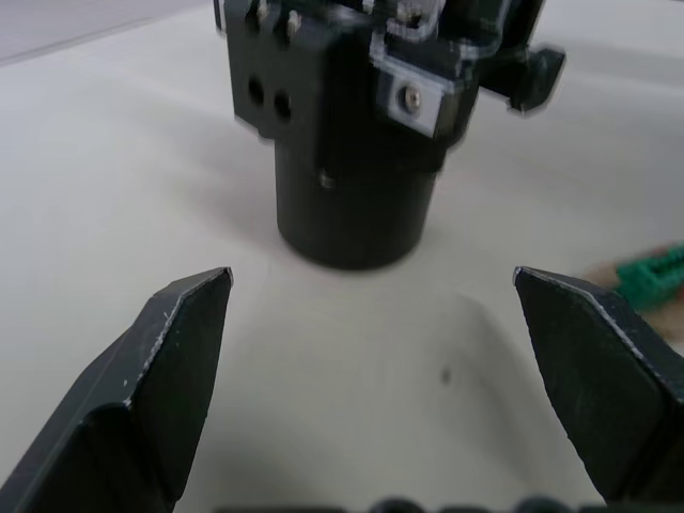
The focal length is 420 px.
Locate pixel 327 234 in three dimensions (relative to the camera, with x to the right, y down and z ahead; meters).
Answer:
(-0.005, -0.005, 0.126)

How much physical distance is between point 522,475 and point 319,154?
0.08 metres

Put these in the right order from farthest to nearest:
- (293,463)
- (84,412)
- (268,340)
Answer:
(268,340) > (293,463) > (84,412)

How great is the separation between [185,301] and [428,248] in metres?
0.09

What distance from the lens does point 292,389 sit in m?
0.10

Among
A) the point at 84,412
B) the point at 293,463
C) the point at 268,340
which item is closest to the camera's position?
the point at 84,412

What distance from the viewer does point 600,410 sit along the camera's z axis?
6.9 centimetres

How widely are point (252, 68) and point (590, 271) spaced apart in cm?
11.5

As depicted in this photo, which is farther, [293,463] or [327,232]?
[327,232]

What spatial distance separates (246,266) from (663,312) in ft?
0.40

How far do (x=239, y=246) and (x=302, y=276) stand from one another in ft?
0.08

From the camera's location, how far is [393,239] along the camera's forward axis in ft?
0.43

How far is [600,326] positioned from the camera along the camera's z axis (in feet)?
0.23

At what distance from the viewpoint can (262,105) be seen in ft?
0.33

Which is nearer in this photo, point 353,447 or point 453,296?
point 353,447

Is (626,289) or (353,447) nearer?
(353,447)

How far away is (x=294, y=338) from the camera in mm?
113

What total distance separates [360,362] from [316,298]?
24 millimetres

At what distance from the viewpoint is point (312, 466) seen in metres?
0.09

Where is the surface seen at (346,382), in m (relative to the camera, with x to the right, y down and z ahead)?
(0.001, 0.031, 0.105)

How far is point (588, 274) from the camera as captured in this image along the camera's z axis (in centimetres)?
13.4

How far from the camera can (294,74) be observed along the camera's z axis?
0.09 m

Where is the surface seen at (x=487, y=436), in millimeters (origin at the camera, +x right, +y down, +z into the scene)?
(32, 41, 96)
